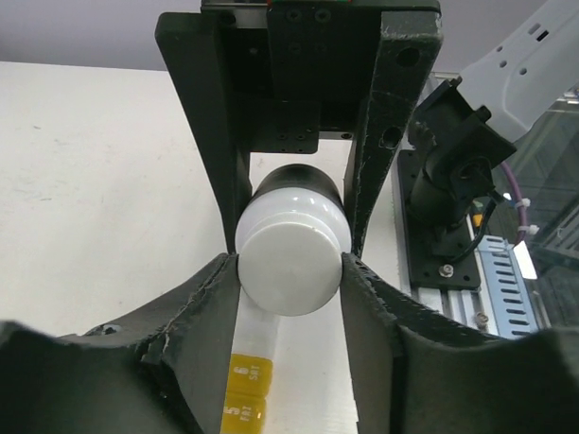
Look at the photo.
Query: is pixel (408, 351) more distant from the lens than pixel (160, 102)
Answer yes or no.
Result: No
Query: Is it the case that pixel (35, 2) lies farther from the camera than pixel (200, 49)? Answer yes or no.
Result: Yes
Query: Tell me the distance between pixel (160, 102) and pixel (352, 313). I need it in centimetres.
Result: 53.0
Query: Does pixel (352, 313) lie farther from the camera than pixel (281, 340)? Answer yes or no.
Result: No
